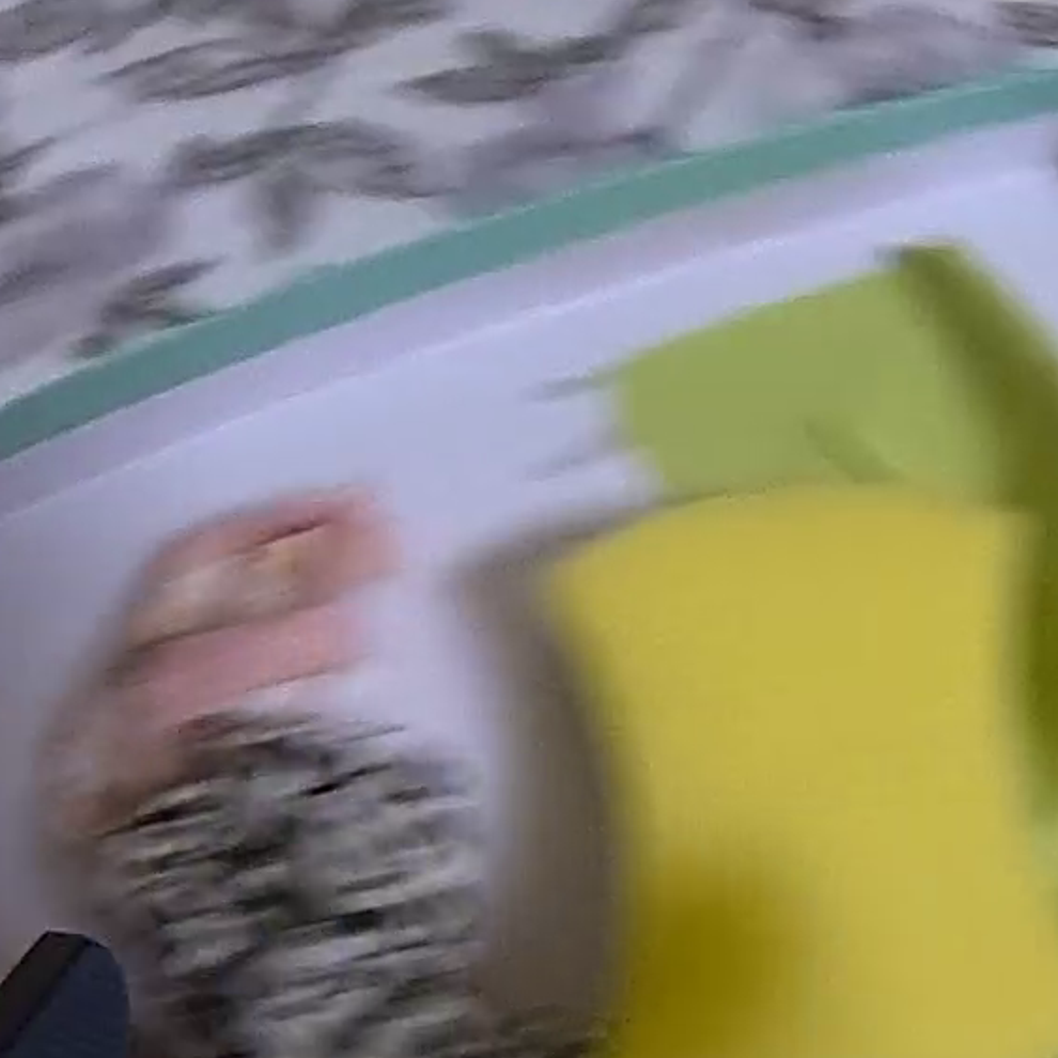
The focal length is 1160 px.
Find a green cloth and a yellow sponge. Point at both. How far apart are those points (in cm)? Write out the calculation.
Green cloth: pixel (895, 378), depth ≈ 22.2 cm
Yellow sponge: pixel (842, 938), depth ≈ 15.6 cm
Gap in the image plane ≈ 9.5 cm
Depth gap = 22.2 − 15.6 = 6.6 cm
Total distance = √(gap in the image plane² + depth gap²) = √(9.5² + 6.6²) = 11.6 cm
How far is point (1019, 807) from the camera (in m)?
0.16
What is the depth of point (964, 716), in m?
0.17
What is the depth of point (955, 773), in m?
0.16
